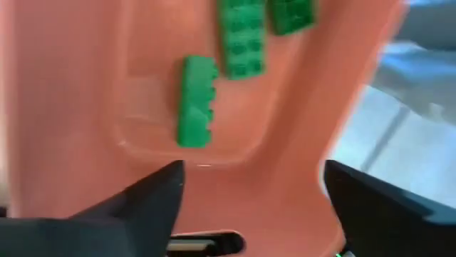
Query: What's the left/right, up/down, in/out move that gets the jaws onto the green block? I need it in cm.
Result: left by 3.9, then up by 1.0, then forward by 9.9
